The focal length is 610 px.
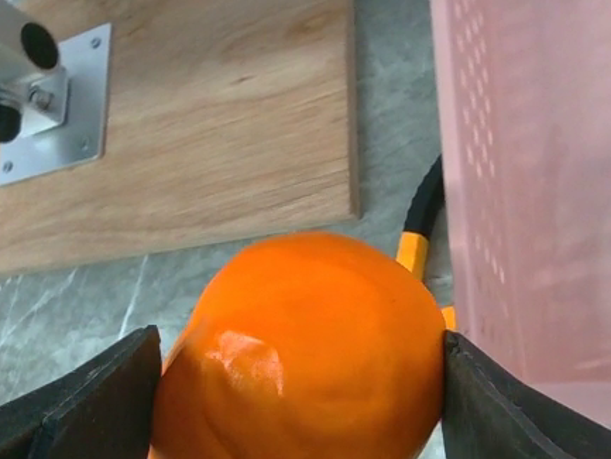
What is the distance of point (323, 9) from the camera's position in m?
0.342

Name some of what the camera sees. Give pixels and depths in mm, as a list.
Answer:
- hard orange ball [299, 403]: 116 mm

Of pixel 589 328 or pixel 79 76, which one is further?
pixel 79 76

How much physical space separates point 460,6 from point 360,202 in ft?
0.354

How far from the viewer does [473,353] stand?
0.119 metres

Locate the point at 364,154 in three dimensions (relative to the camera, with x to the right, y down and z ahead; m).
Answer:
(0.031, -0.038, 0.317)

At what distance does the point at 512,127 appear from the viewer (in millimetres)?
278

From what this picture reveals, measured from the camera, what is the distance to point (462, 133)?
0.669ft

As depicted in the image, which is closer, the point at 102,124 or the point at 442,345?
the point at 442,345

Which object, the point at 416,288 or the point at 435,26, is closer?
the point at 416,288

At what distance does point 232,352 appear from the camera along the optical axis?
0.122 metres

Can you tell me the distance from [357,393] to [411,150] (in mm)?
205

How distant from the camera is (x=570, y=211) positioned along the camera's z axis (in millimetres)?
257

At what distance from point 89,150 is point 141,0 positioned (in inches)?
4.23

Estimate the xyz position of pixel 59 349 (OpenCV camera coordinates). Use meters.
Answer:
(-0.154, 0.076, 0.385)

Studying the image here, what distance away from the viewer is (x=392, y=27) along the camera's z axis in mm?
330

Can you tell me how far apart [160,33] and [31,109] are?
9.5cm

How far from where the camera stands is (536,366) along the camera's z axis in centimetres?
24.2
